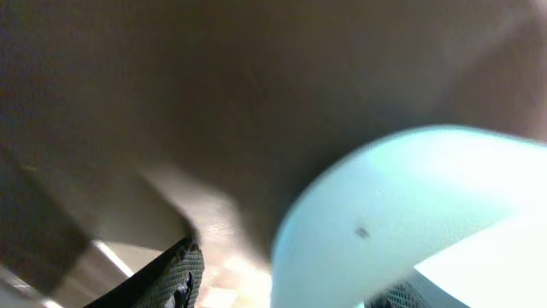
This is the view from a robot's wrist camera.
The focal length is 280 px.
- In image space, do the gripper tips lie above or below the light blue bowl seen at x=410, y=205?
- In the frame, the gripper tips are below the light blue bowl seen at x=410, y=205.
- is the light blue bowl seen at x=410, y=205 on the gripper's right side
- yep
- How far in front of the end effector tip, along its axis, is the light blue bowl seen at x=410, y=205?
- Roughly 0.5 inches ahead of the tips.
